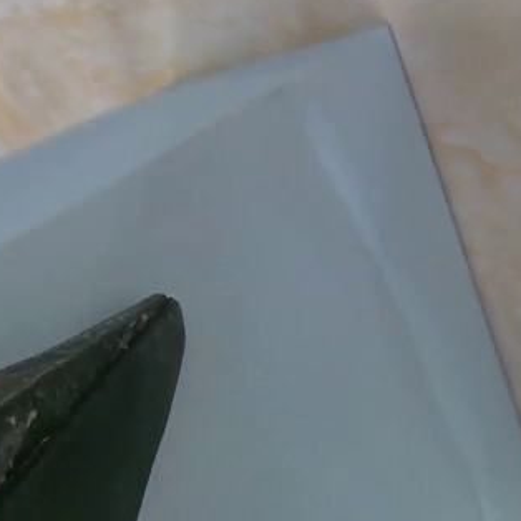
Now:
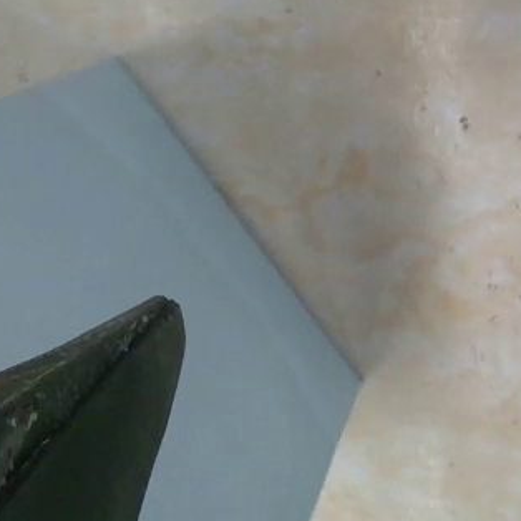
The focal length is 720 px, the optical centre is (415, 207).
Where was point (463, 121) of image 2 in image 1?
out of view
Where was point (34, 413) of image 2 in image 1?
on the gripper
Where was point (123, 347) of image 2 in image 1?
on the gripper
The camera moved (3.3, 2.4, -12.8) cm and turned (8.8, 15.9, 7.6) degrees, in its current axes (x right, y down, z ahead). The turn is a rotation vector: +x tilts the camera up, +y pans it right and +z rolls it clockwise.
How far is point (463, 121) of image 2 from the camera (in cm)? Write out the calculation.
Match in image 1: out of view, so can't triangulate
Estimated depth: about 32.4 cm
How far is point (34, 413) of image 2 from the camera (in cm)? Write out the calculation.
Match in image 1: it moves with the camera, so can't triangulate
Estimated depth: about 8.8 cm
